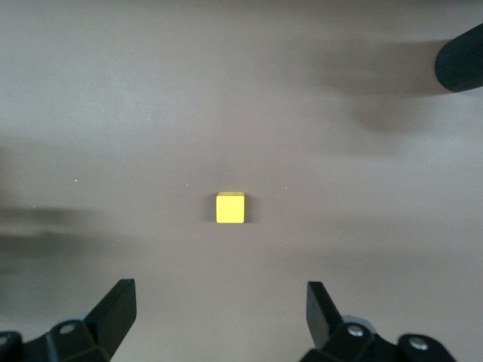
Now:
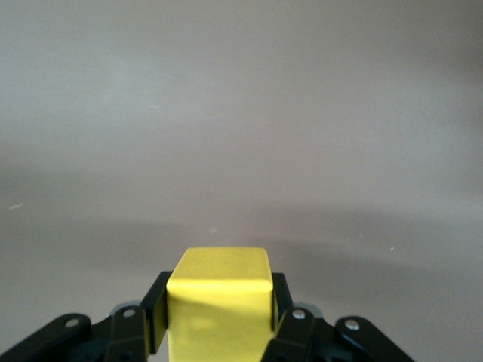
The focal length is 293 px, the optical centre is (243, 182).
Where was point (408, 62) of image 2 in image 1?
[282, 85]
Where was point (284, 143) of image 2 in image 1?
[220, 134]
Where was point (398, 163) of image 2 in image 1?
[283, 140]
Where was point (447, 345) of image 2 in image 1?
[323, 240]
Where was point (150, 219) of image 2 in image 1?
[151, 182]
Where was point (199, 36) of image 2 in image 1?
[170, 80]
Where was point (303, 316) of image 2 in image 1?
on the gripper
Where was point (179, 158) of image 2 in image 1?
[164, 147]
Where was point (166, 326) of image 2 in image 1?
on the gripper
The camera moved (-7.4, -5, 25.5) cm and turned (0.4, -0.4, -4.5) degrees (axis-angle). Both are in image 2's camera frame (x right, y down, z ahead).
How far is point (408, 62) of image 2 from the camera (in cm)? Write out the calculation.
In image 1: (282, 85)
Lens distortion: small
With the camera's turn undone = (282, 85) rotated by (-0.4, 0.4, 4.5) degrees = (291, 91)
Parallax in x = 291 - 408 = -117 px
Pixels from centre = 291 - 243 = 48 px
Depth = (focal length * move right - pixels from centre * move ahead) / parallax = (293 * (-7.4) - 48 * 25.5) / (-117) = (-2168.2 - 1224) / (-117) = -3392.2 / (-117) = 29.0 cm
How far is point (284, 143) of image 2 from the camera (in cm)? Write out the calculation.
In image 1: (220, 134)
Lens distortion: small
With the camera's turn undone = (220, 134) rotated by (-0.4, 0.4, 4.5) degrees = (226, 135)
Parallax in x = 226 - 284 = -58 px
Pixels from centre = 226 - 243 = -17 px
Depth = (focal length * move right - pixels from centre * move ahead) / parallax = (293 * (-7.4) - (-17) * 25.5) / (-58) = (-2168.2 - (-433.5)) / (-58) = -1734.7 / (-58) = 29.9 cm
